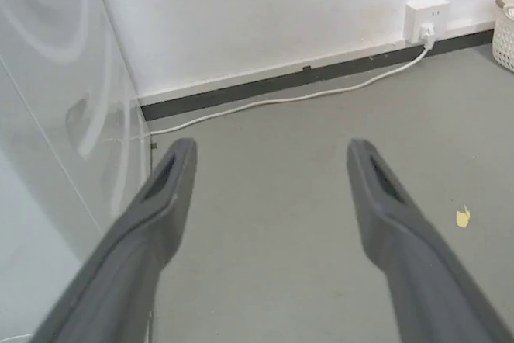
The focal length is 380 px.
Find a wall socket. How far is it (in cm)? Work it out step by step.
Pixel: (426, 15)
Edges: (405, 20), (447, 23)
Size in pixels = sqrt((447 - 405)^2 + (23 - 20)^2) = 42 px
Actual size: about 10.3 cm
Depth = focal length * actual size / size in pixels = 380 * 10.3 / 42 = 93.2 cm
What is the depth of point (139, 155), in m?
0.69
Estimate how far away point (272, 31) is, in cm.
84.0
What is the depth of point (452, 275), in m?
0.07
